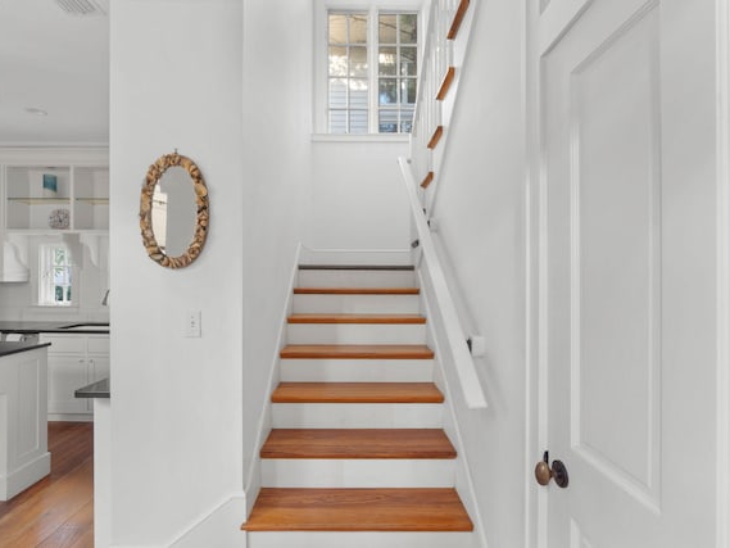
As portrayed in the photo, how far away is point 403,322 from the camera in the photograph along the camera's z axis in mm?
2777

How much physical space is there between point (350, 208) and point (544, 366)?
3220 millimetres

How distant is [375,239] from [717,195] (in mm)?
3639

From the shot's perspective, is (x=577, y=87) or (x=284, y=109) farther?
(x=284, y=109)

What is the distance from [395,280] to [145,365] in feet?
6.26

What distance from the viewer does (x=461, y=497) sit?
6.26 feet

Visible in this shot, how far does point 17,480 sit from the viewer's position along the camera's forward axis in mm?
2932

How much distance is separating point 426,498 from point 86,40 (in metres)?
3.16

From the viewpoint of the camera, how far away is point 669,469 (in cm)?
71

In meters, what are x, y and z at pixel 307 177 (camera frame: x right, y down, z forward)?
(-0.49, -0.81, 3.89)

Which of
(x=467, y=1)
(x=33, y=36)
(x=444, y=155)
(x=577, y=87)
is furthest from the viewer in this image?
(x=33, y=36)

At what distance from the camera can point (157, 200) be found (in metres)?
1.82

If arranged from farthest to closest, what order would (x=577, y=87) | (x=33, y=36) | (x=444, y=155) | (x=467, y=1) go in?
(x=33, y=36)
(x=444, y=155)
(x=467, y=1)
(x=577, y=87)

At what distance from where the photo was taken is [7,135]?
4.44m

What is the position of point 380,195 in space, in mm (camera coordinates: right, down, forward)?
(137, -710, 4215)

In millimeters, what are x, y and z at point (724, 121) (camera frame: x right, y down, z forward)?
(460, -196, 605)

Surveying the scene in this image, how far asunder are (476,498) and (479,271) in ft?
2.74

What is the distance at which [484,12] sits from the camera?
164cm

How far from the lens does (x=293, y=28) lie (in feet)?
10.4

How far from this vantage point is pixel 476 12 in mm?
1709

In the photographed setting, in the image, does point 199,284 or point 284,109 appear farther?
point 284,109

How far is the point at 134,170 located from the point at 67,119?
295cm

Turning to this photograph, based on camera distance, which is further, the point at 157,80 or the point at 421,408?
the point at 421,408
